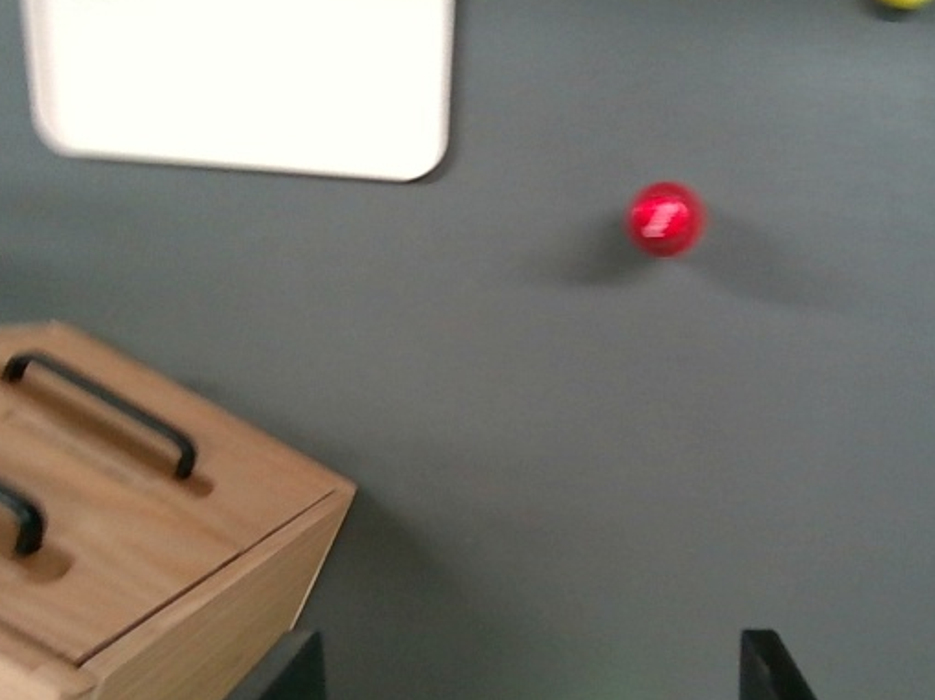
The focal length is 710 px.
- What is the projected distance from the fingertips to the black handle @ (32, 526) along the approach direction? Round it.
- Around 10 inches to go.
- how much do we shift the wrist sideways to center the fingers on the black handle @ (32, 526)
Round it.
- 12 inches left to line up with the black handle @ (32, 526).
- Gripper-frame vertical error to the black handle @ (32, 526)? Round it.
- The up/down move of the end effector in its own frame that lines it up with the black handle @ (32, 526) is 2 inches down.
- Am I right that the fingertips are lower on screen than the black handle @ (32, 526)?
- Yes.
